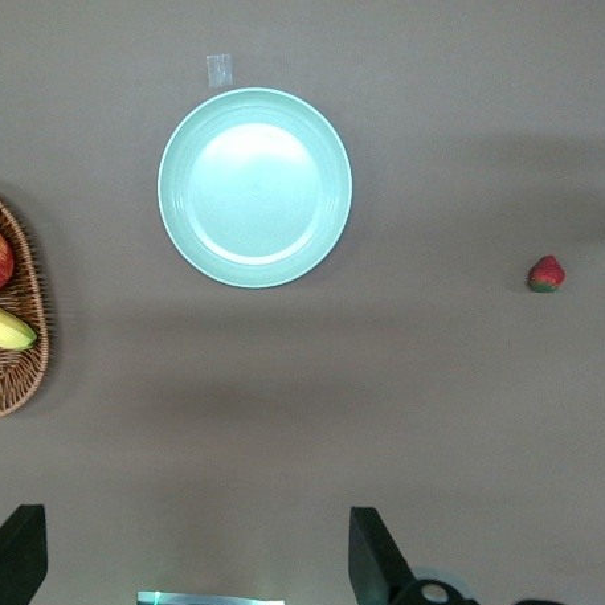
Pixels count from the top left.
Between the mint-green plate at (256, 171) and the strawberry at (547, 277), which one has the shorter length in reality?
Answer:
the strawberry
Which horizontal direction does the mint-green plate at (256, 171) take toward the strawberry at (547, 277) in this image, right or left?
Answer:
right
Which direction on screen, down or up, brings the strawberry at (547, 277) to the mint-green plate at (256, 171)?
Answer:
up
